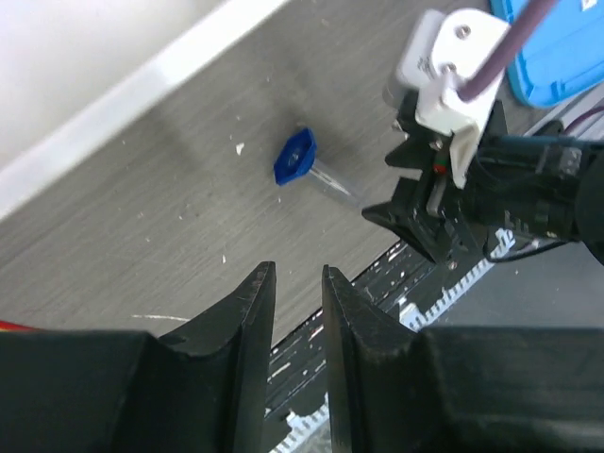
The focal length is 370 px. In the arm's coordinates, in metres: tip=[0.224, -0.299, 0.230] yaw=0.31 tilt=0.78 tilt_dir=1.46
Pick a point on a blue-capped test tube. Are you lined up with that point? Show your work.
Blue-capped test tube: pixel (296, 162)
Spot straight below the gripper: (212, 206)
Gap right in the picture ≈ 0.068 m
Gap up in the picture ≈ 0.041 m
Picture right, in the arm's axes = (cos(yaw), sin(yaw)) = (cos(0.31), sin(0.31)) = (0.952, 0.305)
Picture up, in the arm's axes = (-sin(yaw), cos(yaw)) = (-0.305, 0.952)
Move = gap right × picture right + gap up × picture up = 0.068 × (0.952, 0.305) + 0.041 × (-0.305, 0.952) = (0.052, 0.060) m
Target = tip + move = (0.224, -0.299) + (0.052, 0.060) = (0.276, -0.239) m
Length of the move = √(0.052² + 0.060²) = 0.079 m
Lined up (within 0.02 m)? 0.079 ≥ 0.02, so no
